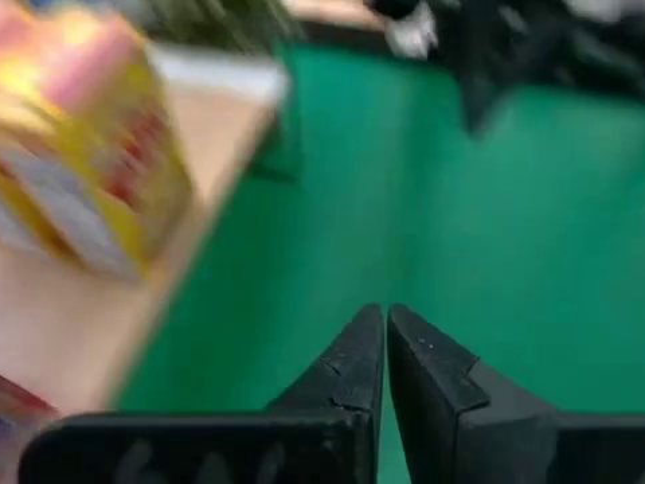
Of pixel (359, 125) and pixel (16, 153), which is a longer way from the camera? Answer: Pixel (359, 125).
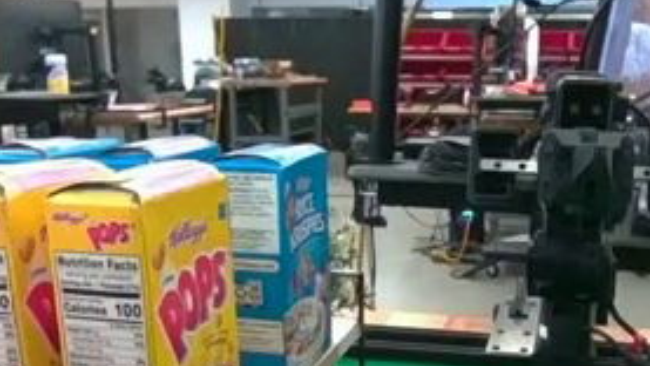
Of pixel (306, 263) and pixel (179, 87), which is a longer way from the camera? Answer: Pixel (179, 87).
